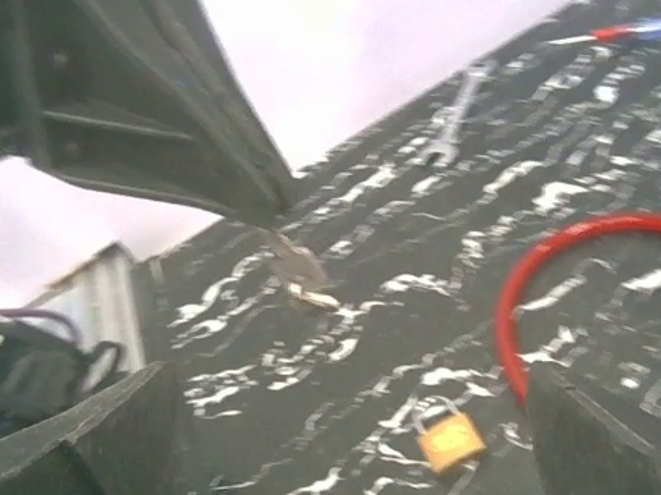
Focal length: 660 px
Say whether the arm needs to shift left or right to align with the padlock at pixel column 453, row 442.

right

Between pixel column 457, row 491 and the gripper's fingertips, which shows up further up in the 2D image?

the gripper's fingertips

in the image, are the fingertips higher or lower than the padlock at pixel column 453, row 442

higher

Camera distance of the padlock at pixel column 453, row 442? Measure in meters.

roughly 0.423 m

